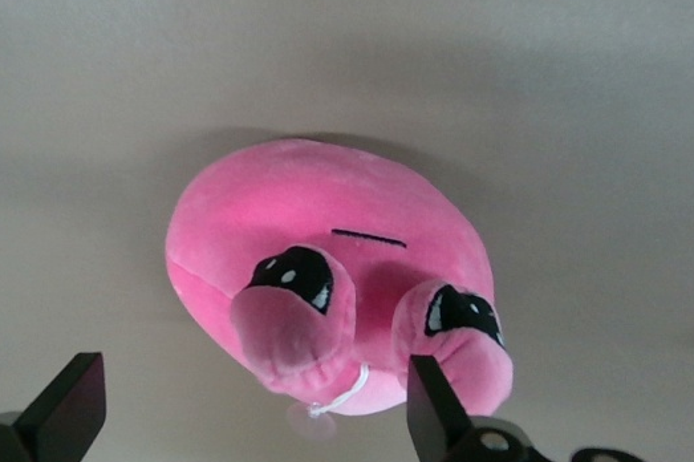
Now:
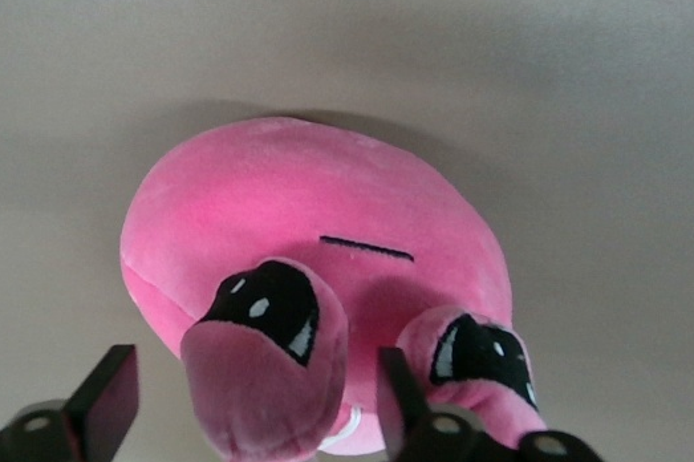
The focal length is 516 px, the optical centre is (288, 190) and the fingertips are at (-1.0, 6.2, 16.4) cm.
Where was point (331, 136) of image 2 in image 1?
[337, 152]
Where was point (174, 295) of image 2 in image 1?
[216, 282]
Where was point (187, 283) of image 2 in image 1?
[227, 271]
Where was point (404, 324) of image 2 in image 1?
[400, 295]
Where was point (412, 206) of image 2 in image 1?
[404, 205]
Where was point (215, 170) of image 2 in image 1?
[246, 182]
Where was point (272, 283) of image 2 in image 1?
[297, 261]
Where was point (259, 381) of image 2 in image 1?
[291, 323]
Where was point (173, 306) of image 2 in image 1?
[214, 291]
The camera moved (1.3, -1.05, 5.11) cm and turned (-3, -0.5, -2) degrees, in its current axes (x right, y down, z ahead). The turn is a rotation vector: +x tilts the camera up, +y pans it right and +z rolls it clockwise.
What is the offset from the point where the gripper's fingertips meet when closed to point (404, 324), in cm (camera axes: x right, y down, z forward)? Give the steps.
Match in image 1: (400, 295)
Lens distortion: small
With the camera's turn undone = (400, 295) rotated by (3, 0.5, 2) degrees = (400, 271)
Shift in y = 271 − 324 = -53 px
Pixels from centre = 271 − 190 = 81 px
Depth = (focal length × move down − pixels from centre × move ahead) / shift = (516 × (-1.05) − 81 × 5.11) / (-53) = (-541.8 − 413.91) / (-53) = -955.71 / (-53) = 18.0 cm
Right of the camera = (x − centre x) × depth / focal length = (404 − 288) × 18.0 / 516 = 4.0 cm
Down from the camera = (y − centre y) × depth / focal length = (324 − 190) × 18.0 / 516 = 4.7 cm
From the fingertips = (right, down, depth) − fingertips = (4.0, 4.7, 18.0) − (-1.0, 6.2, 16.4) = (5.0, -1.5, 1.6) cm
Between the fingers? no
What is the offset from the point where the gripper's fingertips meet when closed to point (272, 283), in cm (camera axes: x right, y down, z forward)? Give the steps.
Match in image 1: (297, 261)
Lens distortion: small
With the camera's turn undone = (297, 261) rotated by (3, 0.5, 2) degrees = (299, 234)
Shift in y = 234 − 283 = -49 px
Pixels from centre = 234 − 190 = 44 px
Depth = (focal length × move down − pixels from centre × move ahead) / shift = (516 × (-1.05) − 44 × 5.11) / (-49) = (-541.8 − 224.84) / (-49) = -766.64 / (-49) = 15.6 cm
Right of the camera = (x − centre x) × depth / focal length = (272 − 288) × 15.6 / 516 = -0.5 cm
Down from the camera = (y − centre y) × depth / focal length = (283 − 190) × 15.6 / 516 = 2.8 cm
From the fingertips = (right, down, depth) − fingertips = (-0.5, 2.8, 15.6) − (-1.0, 6.2, 16.4) = (0.5, -3.4, -0.8) cm
Between the fingers? no
